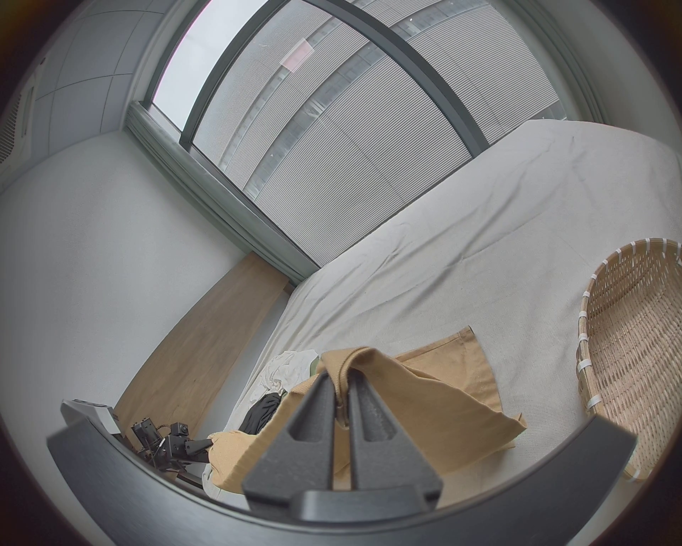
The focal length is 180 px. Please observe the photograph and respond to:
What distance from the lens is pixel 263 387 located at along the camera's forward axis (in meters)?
0.57

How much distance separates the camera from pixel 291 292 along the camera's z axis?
1.48m

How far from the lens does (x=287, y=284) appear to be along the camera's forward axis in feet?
4.88

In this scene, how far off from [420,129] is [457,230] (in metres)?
0.78

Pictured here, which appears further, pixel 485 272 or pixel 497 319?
pixel 485 272

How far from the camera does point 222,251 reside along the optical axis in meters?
1.27

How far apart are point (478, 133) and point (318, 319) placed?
4.064 ft

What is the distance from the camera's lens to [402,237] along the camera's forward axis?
2.353ft

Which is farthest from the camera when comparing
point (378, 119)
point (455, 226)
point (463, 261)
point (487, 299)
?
point (378, 119)

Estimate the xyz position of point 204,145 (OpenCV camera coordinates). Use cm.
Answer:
(-111.5, -104.9, 109.8)

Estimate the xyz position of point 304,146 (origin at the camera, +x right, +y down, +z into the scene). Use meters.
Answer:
(-0.227, -0.809, 1.013)

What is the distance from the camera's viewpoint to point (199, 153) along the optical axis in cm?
111.5

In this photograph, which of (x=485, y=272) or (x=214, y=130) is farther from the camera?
(x=214, y=130)

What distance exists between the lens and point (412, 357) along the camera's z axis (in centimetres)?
31.7

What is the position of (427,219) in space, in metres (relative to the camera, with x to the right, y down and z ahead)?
(0.341, -0.212, 0.665)

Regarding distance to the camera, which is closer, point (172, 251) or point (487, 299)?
point (487, 299)

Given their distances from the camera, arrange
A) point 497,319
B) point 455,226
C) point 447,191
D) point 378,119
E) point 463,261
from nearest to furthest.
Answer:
point 497,319 < point 463,261 < point 455,226 < point 447,191 < point 378,119

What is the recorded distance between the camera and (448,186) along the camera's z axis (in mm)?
728

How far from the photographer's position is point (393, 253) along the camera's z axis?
2.242ft

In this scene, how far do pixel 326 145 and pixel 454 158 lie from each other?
2.542 ft

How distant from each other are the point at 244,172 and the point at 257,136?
29.4 cm

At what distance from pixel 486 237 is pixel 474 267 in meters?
0.10

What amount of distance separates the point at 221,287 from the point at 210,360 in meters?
0.47
